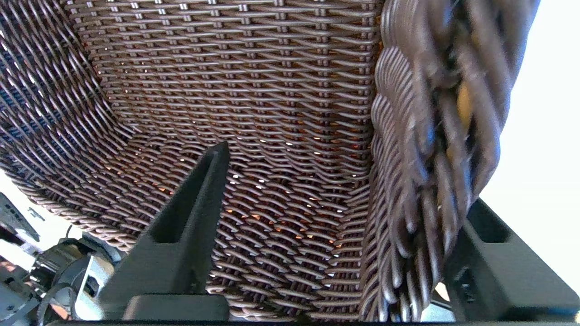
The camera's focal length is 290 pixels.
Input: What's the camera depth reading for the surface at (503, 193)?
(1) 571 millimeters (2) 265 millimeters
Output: 2
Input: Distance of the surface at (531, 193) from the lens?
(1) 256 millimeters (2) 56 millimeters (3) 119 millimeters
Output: 1
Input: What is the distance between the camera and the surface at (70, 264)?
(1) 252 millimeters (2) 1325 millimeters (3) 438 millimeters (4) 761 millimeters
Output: 3
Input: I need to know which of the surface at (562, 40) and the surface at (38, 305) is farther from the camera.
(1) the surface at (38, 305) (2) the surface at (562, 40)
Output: 1
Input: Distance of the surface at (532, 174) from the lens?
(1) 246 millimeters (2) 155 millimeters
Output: 1
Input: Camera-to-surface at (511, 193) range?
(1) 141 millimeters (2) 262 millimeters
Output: 2
